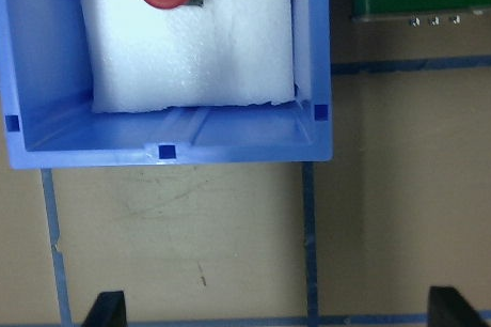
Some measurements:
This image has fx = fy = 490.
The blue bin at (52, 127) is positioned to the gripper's left.
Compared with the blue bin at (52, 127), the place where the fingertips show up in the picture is lower.
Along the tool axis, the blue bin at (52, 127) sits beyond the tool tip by 19 cm.
